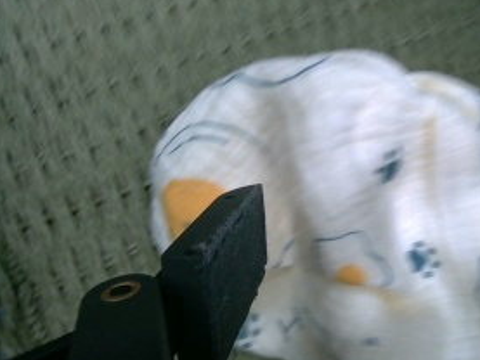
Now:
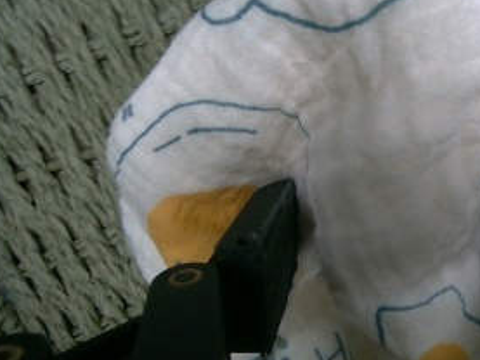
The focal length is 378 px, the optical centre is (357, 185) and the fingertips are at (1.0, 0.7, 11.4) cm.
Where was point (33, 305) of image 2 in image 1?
[60, 309]
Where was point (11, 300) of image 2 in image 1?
[42, 308]
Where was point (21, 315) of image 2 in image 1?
[48, 321]
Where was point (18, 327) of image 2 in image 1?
[43, 331]
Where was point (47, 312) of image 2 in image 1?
[69, 314]
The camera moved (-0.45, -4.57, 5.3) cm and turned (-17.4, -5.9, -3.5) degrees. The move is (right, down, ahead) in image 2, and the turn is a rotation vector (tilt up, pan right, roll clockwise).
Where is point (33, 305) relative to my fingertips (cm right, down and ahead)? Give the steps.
Same point in image 1: (60, 309)
Lens distortion: small
Corrected for the turn = (60, 309) rotated by (17.4, 5.9, 3.5) degrees = (126, 171)
Parallax in y = 171 - 305 = -134 px
Pixels from centre = 171 - 185 = -14 px
Depth = (focal length * move down - pixels from centre * move ahead) / parallax = (378 * (-4.57) - (-14) * 5.3) / (-134) = (-1727.46 - (-74.2)) / (-134) = -1653.26 / (-134) = 12.3 cm
Right of the camera = (x - centre x) * depth / focal length = (33 - 357) * 12.3 / 378 = -10.5 cm
Down from the camera = (y - centre y) * depth / focal length = (305 - 185) * 12.3 / 378 = 3.9 cm
From the fingertips = (right, down, depth) - fingertips = (-10.5, 3.9, 12.3) - (1.0, 0.7, 11.4) = (-11.5, 3.2, 0.9) cm
Between the fingers? no
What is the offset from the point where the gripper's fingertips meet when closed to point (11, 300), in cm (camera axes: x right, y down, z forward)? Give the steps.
Same point in image 1: (42, 308)
Lens distortion: small
Corrected for the turn = (42, 308) rotated by (17.4, 5.9, 3.5) degrees = (111, 169)
Parallax in y = 169 - 300 = -131 px
Pixels from centre = 169 - 185 = -16 px
Depth = (focal length * move down - pixels from centre * move ahead) / parallax = (378 * (-4.57) - (-16) * 5.3) / (-131) = (-1727.46 - (-84.8)) / (-131) = -1642.66 / (-131) = 12.5 cm
Right of the camera ~ -11.6 cm
Down from the camera ~ 3.9 cm
From the fingertips = (right, down, depth) - fingertips = (-11.6, 3.9, 12.5) - (1.0, 0.7, 11.4) = (-12.6, 3.2, 1.1) cm
Between the fingers? no
